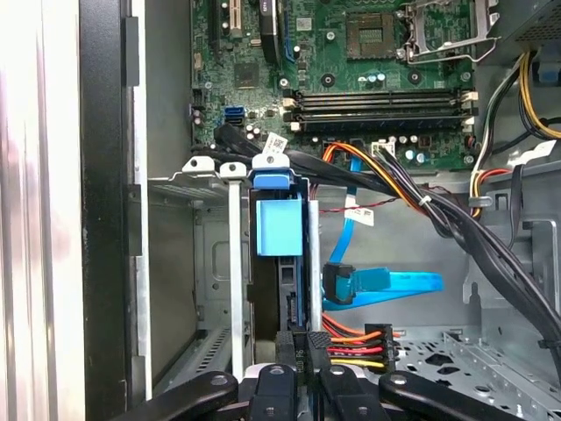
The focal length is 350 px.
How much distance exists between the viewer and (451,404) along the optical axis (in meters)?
0.097

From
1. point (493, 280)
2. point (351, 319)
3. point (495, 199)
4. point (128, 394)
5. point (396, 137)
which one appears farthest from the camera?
point (351, 319)

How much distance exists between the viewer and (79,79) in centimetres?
15.1

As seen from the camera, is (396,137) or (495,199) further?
(396,137)

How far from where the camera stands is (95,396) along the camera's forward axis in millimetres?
148

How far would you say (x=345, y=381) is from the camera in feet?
0.349

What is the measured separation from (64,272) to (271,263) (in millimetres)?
262

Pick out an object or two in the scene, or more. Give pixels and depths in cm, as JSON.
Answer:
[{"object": "disk", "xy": [280, 225], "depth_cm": 16.2}]

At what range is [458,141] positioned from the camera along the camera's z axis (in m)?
0.299

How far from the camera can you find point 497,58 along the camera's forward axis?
11.63 inches

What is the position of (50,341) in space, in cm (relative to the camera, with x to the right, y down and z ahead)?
(-21.9, 12.2, 33.1)

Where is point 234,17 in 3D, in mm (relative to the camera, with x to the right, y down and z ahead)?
(-37, -168, 295)

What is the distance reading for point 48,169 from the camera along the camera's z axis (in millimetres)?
333

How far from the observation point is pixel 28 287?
1.090 feet

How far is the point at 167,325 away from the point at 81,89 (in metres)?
0.151

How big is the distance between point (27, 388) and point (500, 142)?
0.496 m

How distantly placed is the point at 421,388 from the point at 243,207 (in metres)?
0.106
